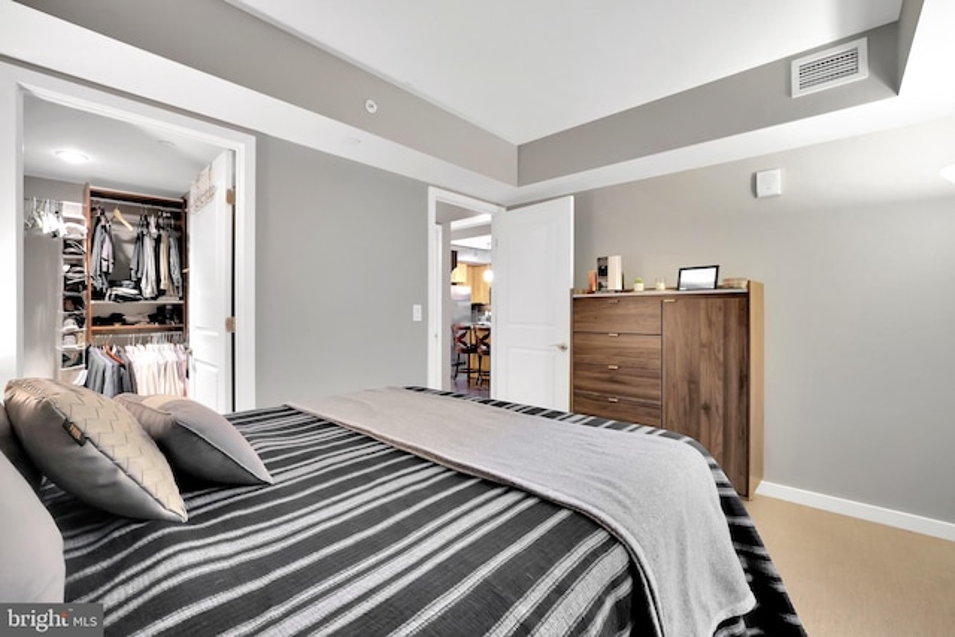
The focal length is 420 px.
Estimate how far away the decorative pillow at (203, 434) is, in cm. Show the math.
Edge pixels: (117, 397), (271, 482)
Physical span ≈ 40.8 cm
Span in the image = √((271 - 117)² + (482 - 397)²) = 176 px
Depth = focal length × physical span / span in the image = 420 × 40.8 / 176 = 97.4 cm
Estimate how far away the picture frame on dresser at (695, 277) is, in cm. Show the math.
Edge pixels: (677, 279), (718, 277)
Physical span ≈ 28.4 cm
Span in the image = √((718 - 677)² + (279 - 277)²) = 41 px
Depth = focal length × physical span / span in the image = 420 × 28.4 / 41 = 290.9 cm
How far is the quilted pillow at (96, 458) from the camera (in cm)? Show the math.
Edge pixels: (3, 401), (185, 505)
Physical span ≈ 39.2 cm
Span in the image = √((185 - 3)² + (505 - 401)²) = 210 px
Depth = focal length × physical span / span in the image = 420 × 39.2 / 210 = 78.4 cm
